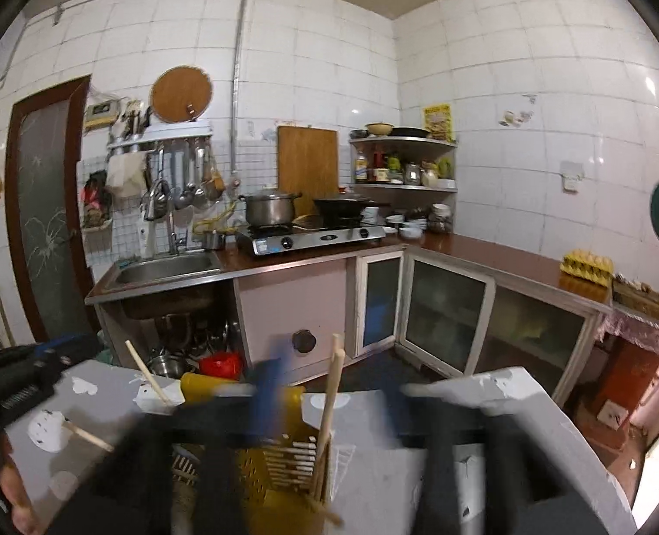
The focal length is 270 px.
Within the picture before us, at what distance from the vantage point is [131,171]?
38.27 inches

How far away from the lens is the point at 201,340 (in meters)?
1.37

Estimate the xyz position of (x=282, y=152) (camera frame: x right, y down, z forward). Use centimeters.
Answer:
(-28.3, -69.4, 150.0)

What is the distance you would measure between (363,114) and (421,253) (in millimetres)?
1152

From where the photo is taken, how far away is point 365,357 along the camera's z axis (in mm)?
1493

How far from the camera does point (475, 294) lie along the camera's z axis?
3.590ft

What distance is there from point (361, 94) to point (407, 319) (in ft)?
5.31

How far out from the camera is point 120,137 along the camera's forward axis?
3.058 ft

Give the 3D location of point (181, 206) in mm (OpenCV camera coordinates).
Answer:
(-758, -315, 1196)

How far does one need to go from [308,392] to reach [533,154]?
1.84 metres

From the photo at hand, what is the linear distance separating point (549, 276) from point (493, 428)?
1.22 meters

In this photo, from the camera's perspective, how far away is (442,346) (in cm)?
133.3

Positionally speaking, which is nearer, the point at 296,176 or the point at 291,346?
the point at 291,346

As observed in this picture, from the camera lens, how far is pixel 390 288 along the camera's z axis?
145.8cm

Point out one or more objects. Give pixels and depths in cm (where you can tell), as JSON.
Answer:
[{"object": "holder", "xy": [282, 454], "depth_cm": 19.5}, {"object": "loose chopstick", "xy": [87, 436]}]

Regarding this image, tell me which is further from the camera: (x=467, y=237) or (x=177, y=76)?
(x=467, y=237)

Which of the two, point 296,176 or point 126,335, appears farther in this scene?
point 296,176

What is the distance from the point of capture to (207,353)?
135.5 cm
